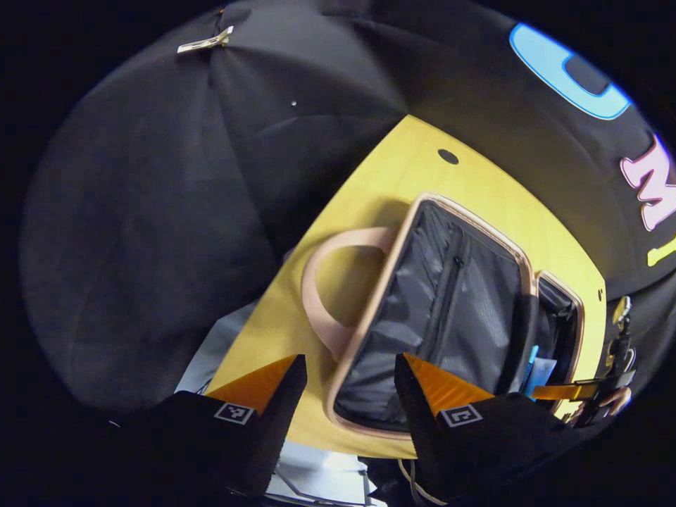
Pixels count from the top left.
For my depth test, please say which of the surface at x=391, y=352 and the surface at x=217, y=169 is the farther object.
Answer:
The surface at x=217, y=169.
By how much does the camera's distance to the surface at x=244, y=362 exceed its distance to the surface at x=345, y=405?
Answer:
Roughly 3.4 cm.
need distance the surface at x=391, y=352 to the surface at x=217, y=169
Answer:
Roughly 45.8 cm.
The surface at x=285, y=335 — depth?
Answer:
Roughly 21.7 cm.
closer one? the surface at x=382, y=170 / the surface at x=455, y=333
Answer:
The surface at x=455, y=333.
dist the surface at x=455, y=333 to the surface at x=285, y=335?
Answer:
Roughly 18.4 cm.
